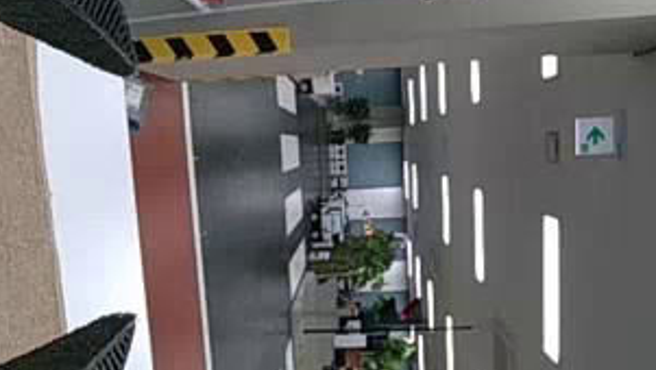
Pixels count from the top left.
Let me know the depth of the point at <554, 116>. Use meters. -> About 3.904 m
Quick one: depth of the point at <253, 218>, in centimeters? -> About 483.1 cm
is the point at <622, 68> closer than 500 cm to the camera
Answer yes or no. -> Yes
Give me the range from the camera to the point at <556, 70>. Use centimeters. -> About 381.5 cm
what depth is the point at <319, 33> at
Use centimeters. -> About 204.1 cm
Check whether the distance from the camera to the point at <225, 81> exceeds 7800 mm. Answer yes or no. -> No
